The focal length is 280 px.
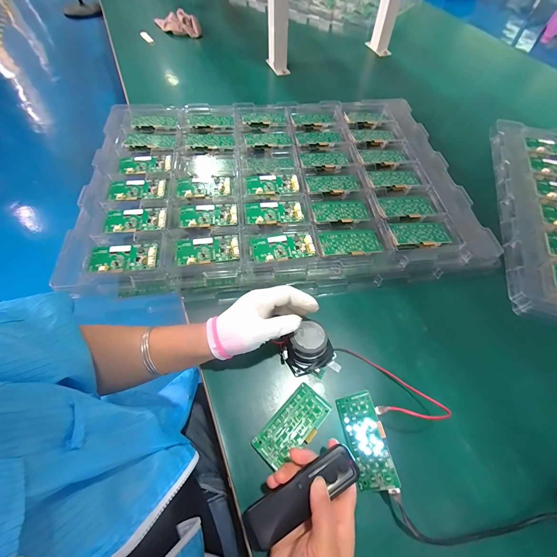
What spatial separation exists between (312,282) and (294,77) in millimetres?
708

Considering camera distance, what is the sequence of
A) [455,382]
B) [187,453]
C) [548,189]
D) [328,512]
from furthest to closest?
[548,189] > [455,382] > [187,453] > [328,512]

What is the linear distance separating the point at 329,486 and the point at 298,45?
99.1 cm

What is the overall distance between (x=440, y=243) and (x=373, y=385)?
24.9 centimetres

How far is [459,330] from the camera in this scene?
1.368 ft

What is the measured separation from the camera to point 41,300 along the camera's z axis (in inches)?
12.03

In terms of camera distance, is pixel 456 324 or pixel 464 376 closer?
pixel 464 376

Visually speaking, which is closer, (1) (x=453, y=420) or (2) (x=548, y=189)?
(1) (x=453, y=420)

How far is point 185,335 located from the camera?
345 mm

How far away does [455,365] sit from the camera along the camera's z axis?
0.388 metres

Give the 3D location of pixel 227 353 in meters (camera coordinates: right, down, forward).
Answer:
(-0.061, 0.090, 0.338)

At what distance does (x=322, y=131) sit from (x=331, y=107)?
0.321 feet

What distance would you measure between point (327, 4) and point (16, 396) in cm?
146.7

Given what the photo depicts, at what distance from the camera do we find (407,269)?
0.434 m

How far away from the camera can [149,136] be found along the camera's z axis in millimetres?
563

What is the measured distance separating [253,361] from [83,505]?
0.714 ft

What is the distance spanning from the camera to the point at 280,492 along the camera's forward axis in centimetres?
27.0

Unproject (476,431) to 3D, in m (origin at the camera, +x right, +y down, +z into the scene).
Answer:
(0.242, 0.187, 0.342)

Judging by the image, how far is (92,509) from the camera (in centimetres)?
19.5

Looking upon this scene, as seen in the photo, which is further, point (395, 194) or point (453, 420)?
point (395, 194)

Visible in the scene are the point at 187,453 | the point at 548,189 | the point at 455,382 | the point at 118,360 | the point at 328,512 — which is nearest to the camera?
the point at 328,512

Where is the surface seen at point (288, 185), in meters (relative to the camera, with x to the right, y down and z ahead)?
(0.018, -0.169, 0.513)

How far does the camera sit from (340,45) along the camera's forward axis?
2.810ft
